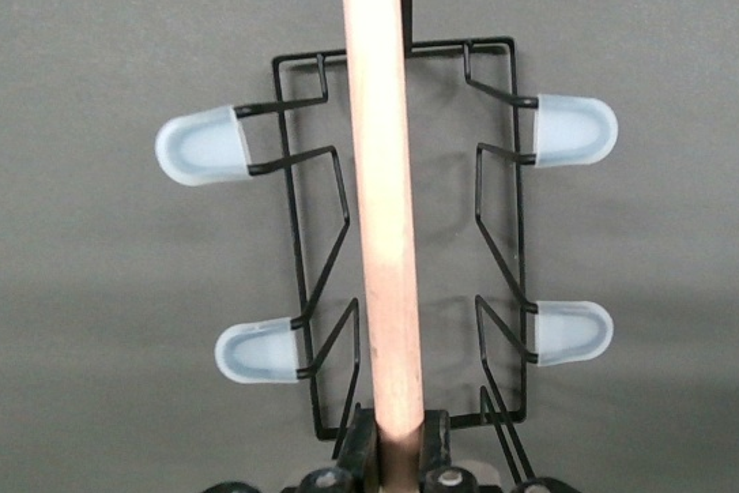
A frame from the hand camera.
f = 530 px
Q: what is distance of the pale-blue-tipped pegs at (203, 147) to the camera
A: It's about 150 millimetres away.
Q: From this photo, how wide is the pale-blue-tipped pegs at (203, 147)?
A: Best guess: 25 millimetres.
